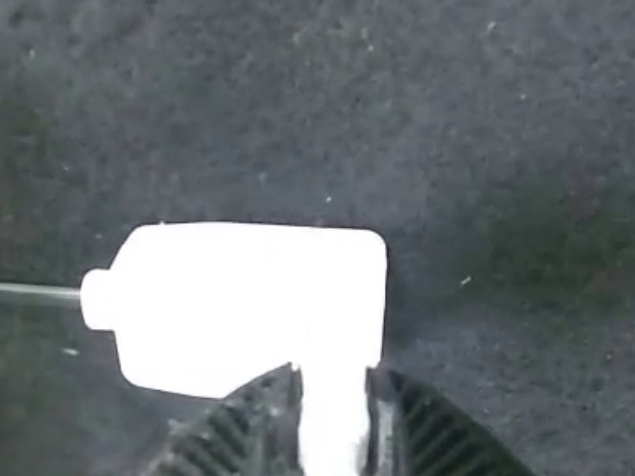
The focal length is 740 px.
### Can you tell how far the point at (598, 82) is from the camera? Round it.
~12 centimetres

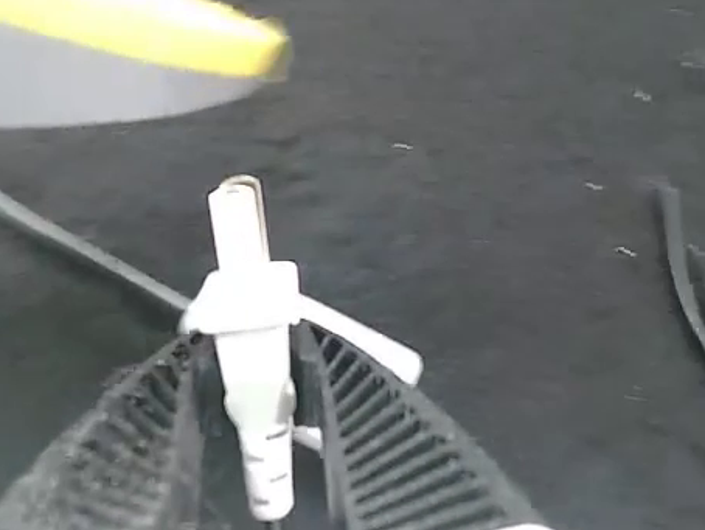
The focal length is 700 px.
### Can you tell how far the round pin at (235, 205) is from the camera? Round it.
~12 centimetres

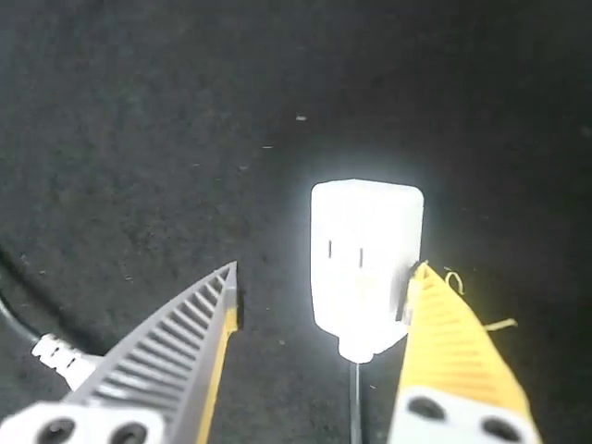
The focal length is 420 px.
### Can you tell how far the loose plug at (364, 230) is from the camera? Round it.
~12 centimetres

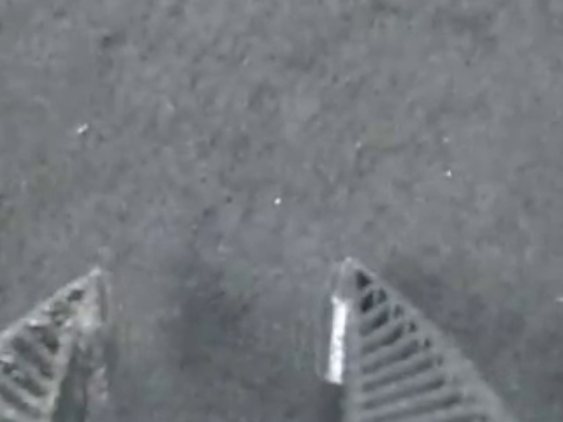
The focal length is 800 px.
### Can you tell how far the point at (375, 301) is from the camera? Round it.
~12 centimetres

